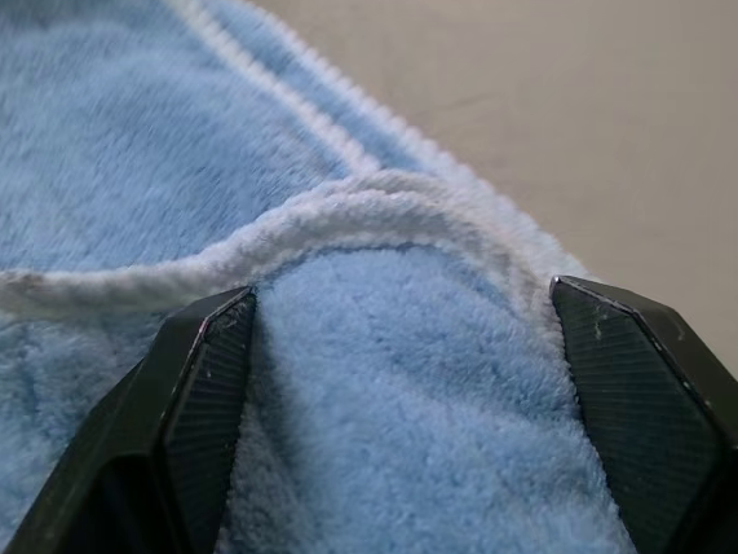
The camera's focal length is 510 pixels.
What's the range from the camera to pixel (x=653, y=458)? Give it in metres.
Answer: 0.068 m
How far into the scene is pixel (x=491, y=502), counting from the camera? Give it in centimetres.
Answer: 7.7 cm
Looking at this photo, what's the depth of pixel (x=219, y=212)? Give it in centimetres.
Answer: 10.2 cm
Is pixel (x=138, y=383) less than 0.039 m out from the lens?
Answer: Nope
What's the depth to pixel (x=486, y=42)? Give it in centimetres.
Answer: 14.8 cm
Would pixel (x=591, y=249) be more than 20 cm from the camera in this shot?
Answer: Nope
